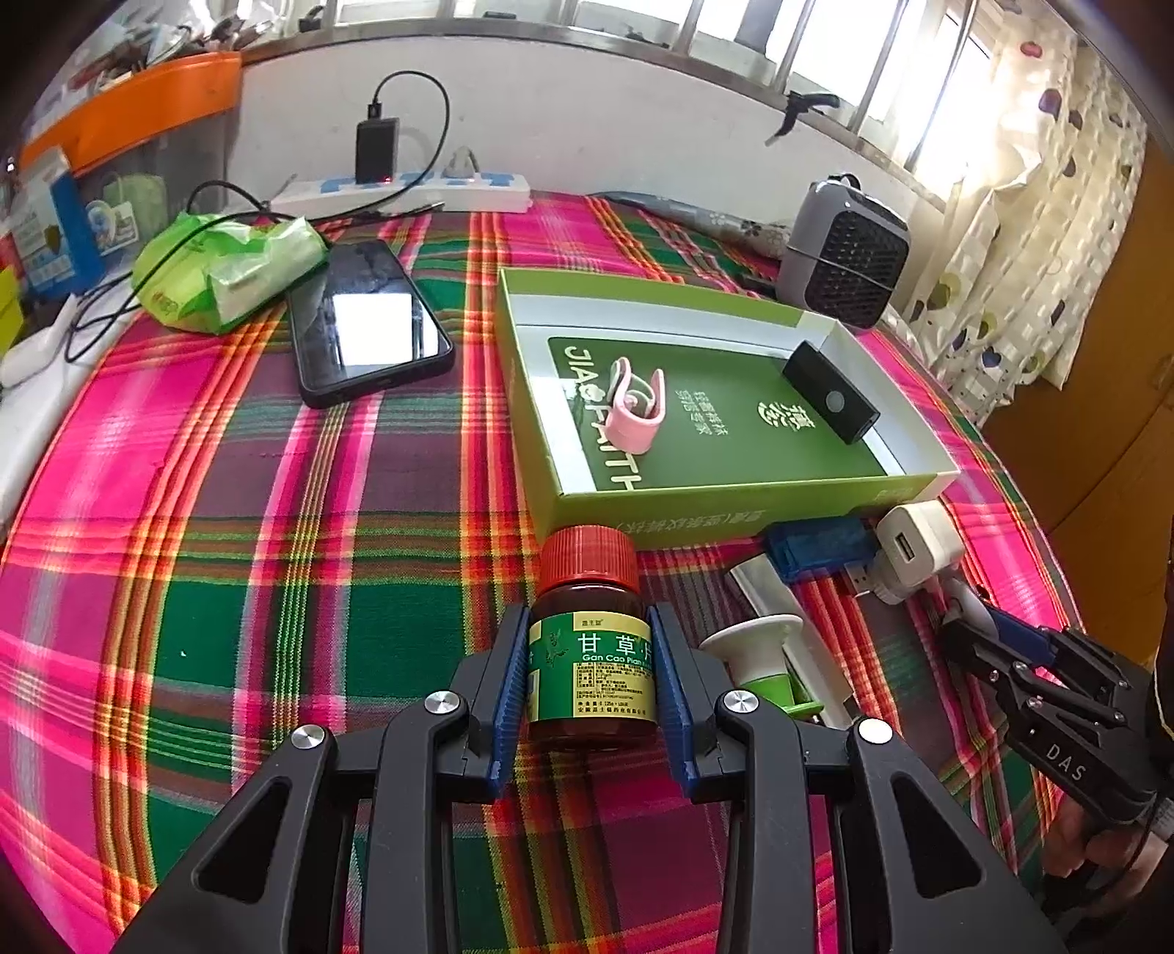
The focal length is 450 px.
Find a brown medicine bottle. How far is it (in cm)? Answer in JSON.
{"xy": [593, 697], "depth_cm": 8.9}
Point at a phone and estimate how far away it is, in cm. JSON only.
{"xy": [365, 326], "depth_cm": 19.4}
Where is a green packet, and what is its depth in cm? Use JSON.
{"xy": [234, 266], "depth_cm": 15.9}
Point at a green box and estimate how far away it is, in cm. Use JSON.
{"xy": [743, 455], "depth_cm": 20.1}
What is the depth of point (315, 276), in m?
0.215
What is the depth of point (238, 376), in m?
0.169
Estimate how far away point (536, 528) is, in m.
0.146
